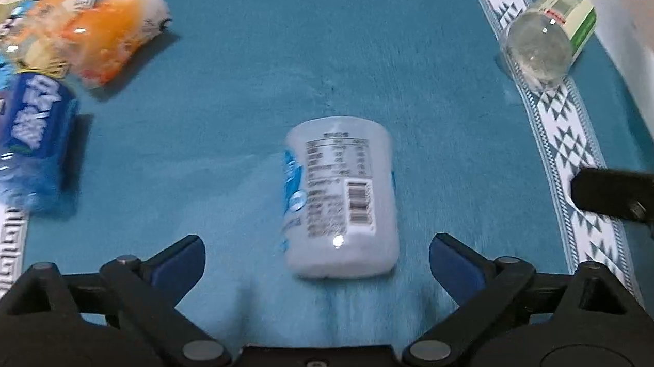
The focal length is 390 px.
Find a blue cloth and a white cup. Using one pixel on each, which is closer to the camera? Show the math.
Blue cloth: at (262, 51), depth ≈ 29.0 cm
White cup: at (340, 207), depth ≈ 17.4 cm
Depths: 17.4 < 29.0
Closer to the camera: white cup
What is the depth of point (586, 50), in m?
0.313
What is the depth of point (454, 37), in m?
0.306
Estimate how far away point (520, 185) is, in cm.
24.5
